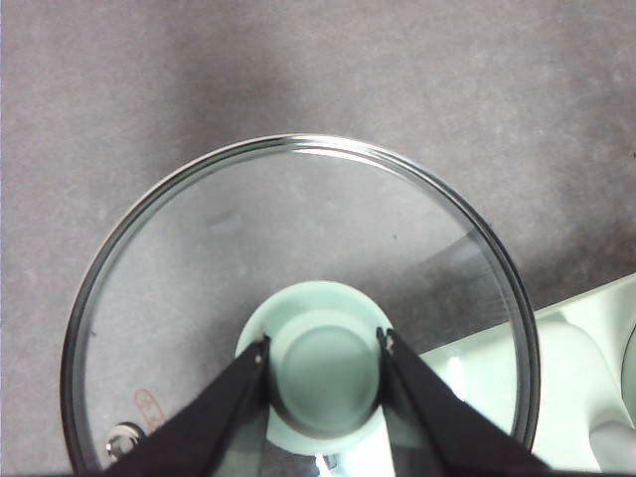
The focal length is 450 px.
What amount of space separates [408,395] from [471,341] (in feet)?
0.63

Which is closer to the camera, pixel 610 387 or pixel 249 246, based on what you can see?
pixel 610 387

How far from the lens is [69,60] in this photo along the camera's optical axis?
36.2 cm

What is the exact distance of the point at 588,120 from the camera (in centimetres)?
39.0

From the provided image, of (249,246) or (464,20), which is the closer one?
(249,246)

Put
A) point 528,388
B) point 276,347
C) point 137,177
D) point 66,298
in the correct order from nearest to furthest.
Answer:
point 276,347, point 528,388, point 66,298, point 137,177

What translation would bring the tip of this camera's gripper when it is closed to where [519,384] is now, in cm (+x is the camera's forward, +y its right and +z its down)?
(3.1, 6.5, 2.0)

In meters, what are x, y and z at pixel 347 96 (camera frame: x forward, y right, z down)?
(0.377, 0.018, -0.119)

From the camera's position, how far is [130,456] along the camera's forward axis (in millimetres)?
71

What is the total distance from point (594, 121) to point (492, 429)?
0.40 m

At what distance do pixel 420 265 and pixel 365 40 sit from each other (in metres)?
0.20

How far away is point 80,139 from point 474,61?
1.083 feet

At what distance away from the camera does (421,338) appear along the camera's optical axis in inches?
13.20

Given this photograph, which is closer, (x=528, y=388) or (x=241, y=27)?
(x=528, y=388)

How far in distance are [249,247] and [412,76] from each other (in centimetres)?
20.2

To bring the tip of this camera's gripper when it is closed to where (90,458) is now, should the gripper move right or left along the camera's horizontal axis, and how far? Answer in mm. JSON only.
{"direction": "left", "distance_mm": 76}

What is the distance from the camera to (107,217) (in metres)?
0.34

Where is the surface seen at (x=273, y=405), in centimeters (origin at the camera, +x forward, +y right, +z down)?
(10.5, -1.2, 3.9)

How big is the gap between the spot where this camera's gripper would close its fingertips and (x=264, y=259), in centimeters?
22.3

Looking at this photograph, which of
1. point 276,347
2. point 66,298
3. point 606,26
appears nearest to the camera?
point 276,347

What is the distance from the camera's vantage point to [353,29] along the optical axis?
39.1 centimetres

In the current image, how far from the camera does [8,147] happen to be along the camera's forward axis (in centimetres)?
34.3

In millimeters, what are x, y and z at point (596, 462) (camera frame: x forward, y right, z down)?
(246, 148, 122)

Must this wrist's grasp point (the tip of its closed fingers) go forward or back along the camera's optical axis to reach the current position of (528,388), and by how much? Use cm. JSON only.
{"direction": "forward", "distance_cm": 2.9}

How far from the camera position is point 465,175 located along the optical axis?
371 millimetres

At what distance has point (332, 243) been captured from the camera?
347mm

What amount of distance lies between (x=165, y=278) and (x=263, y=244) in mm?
75
